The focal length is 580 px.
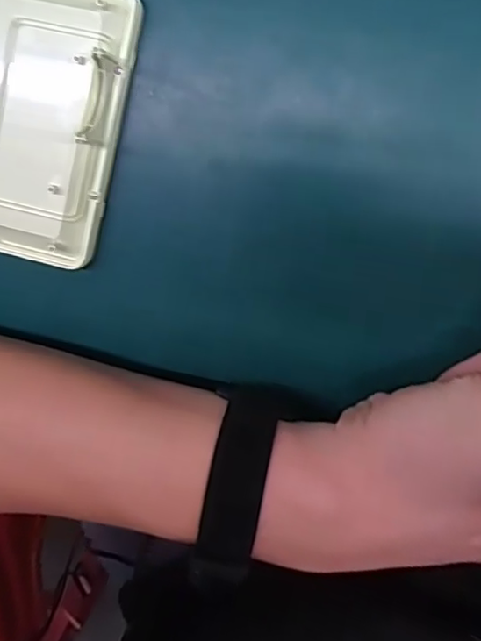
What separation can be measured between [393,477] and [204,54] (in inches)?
7.51

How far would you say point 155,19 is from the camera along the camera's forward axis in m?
0.252

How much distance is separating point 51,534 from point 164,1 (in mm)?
744

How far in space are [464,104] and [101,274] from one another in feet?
0.617

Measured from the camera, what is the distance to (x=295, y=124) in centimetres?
26.3

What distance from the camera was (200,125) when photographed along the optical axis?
0.259 meters

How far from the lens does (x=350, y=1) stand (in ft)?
0.792

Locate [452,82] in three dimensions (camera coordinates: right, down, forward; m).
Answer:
(0.094, -0.106, 0.251)

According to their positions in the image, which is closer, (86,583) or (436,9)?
(436,9)

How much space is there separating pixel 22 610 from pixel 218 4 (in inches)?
27.96

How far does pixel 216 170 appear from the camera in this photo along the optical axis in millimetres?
268

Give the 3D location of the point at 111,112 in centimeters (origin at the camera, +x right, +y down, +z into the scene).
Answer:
(-6.0, -9.7, 25.5)

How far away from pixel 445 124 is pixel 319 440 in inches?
5.78

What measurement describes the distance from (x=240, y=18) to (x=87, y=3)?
7.1cm

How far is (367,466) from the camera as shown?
0.789ft

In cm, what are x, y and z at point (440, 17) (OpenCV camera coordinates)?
(8.9, -13.4, 24.2)

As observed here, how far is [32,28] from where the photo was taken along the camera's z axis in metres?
0.242

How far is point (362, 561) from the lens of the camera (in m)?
0.249

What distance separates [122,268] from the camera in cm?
28.8
